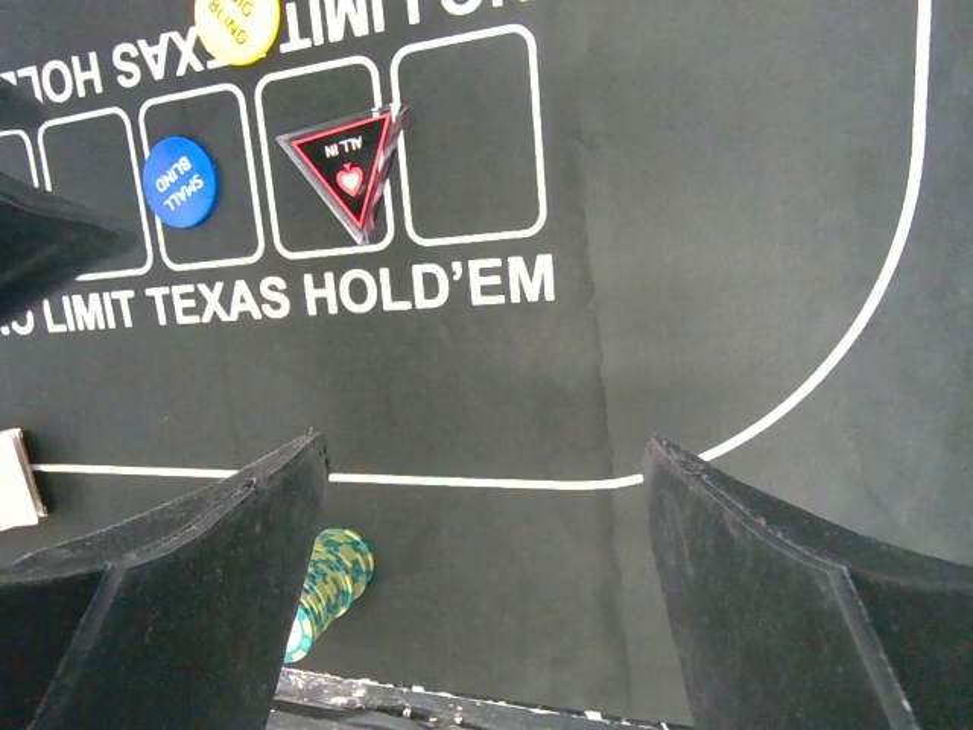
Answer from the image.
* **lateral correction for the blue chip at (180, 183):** left
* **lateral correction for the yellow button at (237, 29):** left
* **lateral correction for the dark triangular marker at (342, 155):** left
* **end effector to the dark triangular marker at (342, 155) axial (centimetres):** 19
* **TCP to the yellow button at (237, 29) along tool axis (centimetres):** 25
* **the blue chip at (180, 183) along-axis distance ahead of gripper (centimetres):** 21
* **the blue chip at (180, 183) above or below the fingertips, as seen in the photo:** above
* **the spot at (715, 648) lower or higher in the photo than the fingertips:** lower
